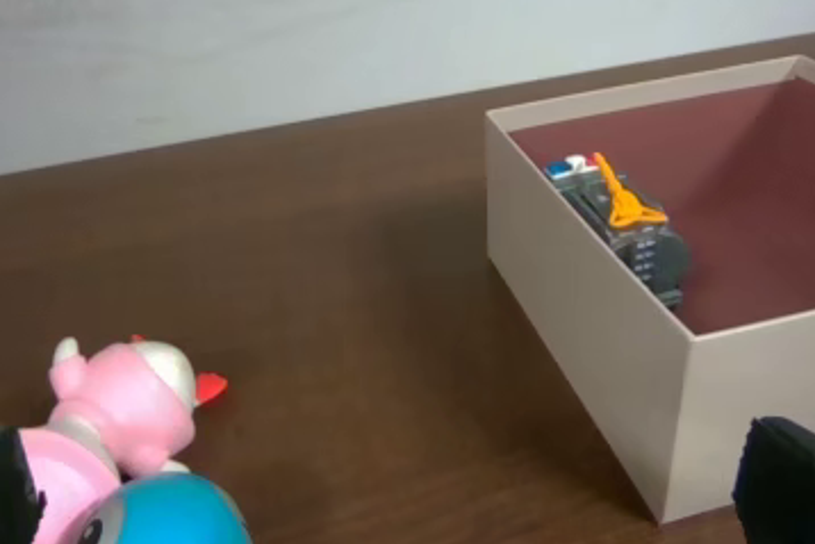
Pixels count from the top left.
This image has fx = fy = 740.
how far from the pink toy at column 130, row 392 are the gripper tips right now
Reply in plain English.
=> The gap between the jaw tips and the pink toy at column 130, row 392 is about 239 millimeters.
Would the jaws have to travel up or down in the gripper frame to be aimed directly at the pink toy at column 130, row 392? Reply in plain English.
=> To aim directly at the pink toy at column 130, row 392, the end effector must shift, in its own frame, down.
